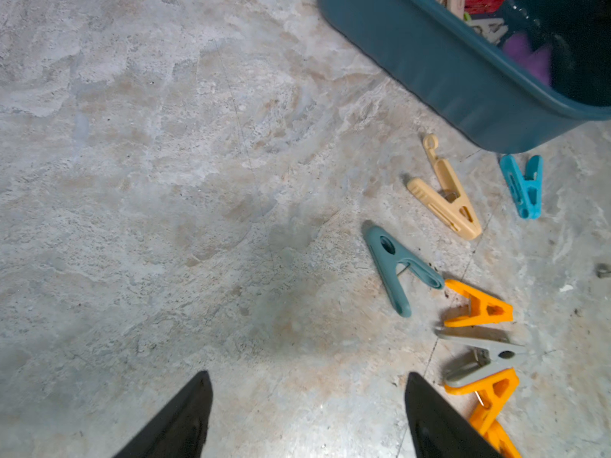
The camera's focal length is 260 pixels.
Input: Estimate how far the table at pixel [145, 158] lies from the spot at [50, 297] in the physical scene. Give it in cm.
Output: roughly 9.8 centimetres
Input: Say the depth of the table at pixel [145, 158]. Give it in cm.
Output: About 18.0 centimetres from the camera.
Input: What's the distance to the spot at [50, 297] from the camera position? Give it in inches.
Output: Close to 6.1 inches.
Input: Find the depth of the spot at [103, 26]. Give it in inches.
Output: I'd say 7.9 inches.
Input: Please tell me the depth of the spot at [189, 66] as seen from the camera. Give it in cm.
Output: I'd estimate 19.9 centimetres.
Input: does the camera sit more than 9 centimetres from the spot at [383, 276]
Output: Yes
